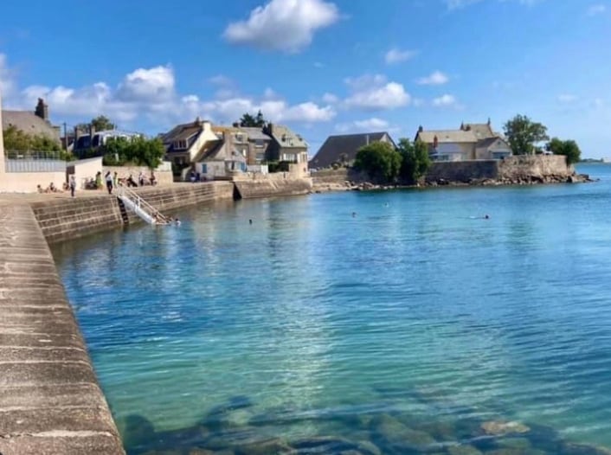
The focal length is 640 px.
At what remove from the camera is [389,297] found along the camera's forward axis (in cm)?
1806

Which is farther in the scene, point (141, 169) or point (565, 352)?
point (141, 169)

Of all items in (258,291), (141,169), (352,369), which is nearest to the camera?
(352,369)

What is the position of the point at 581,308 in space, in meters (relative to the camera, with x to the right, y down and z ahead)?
(6.94, 2.04, 16.16)

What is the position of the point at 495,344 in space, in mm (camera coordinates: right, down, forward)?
(3839, 2370, 12961)

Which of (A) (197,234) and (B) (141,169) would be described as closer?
(A) (197,234)

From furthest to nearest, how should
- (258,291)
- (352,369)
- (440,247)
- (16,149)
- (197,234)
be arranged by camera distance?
(16,149) > (197,234) > (440,247) > (258,291) > (352,369)

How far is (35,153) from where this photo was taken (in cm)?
5806

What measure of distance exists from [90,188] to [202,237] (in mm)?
28080

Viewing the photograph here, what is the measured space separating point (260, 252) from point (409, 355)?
18242 millimetres

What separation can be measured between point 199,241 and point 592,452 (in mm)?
28193

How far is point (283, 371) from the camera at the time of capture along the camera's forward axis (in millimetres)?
11445

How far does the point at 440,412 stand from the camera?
9336 millimetres

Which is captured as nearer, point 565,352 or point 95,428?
point 95,428

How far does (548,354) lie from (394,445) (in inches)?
204

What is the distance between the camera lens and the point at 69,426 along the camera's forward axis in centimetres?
497

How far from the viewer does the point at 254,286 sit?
20.4m

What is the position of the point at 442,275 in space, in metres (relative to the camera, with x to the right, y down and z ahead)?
(4.73, 1.66, 22.12)

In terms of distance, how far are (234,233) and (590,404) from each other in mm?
31123

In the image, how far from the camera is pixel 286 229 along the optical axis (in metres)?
42.6

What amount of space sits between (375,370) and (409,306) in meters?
5.83

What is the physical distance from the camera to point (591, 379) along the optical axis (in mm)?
10727

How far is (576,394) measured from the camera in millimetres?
10000
